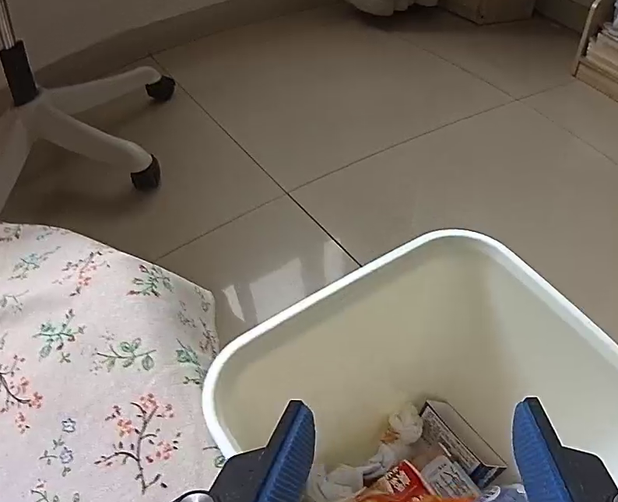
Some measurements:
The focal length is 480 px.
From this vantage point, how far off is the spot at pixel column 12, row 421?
245 millimeters
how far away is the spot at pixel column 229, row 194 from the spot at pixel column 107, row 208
222 millimeters
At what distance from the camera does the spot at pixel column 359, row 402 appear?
388 millimeters
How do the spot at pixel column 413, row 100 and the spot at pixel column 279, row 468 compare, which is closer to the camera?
The spot at pixel column 279, row 468
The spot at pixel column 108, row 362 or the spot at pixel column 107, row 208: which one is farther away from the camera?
The spot at pixel column 107, row 208
